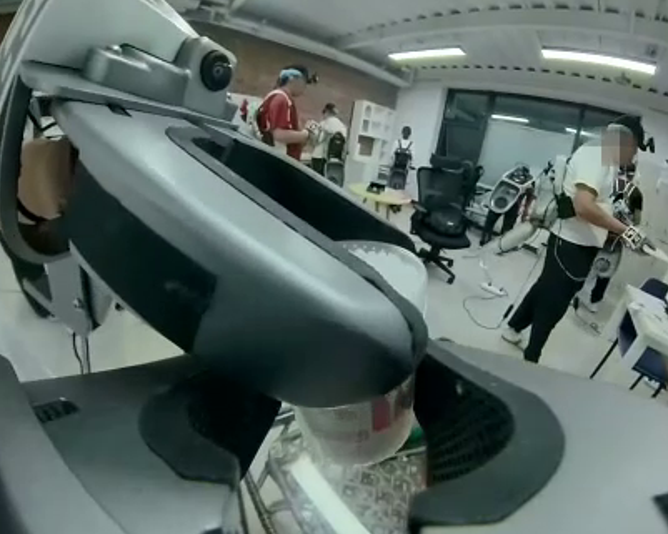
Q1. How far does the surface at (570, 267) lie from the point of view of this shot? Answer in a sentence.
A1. Along the camera's viewing axis, the surface at (570, 267) is 1.02 m out.

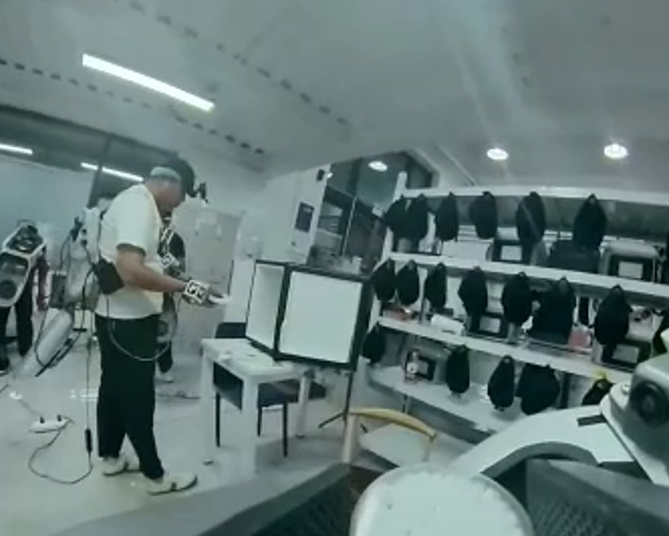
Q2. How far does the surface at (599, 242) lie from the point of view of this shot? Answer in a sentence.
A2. Along the camera's viewing axis, the surface at (599, 242) is 1.01 m out.

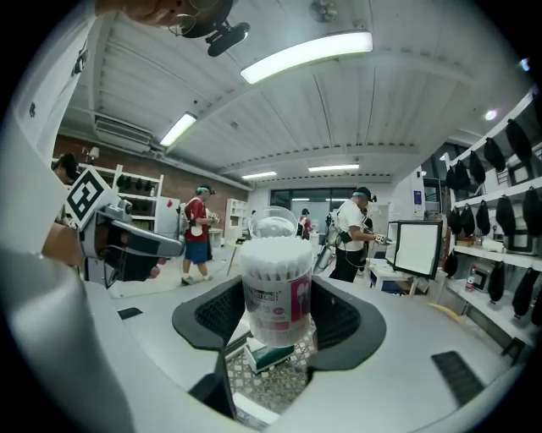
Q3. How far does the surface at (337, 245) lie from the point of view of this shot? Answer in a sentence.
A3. Along the camera's viewing axis, the surface at (337, 245) is 1.37 m out.

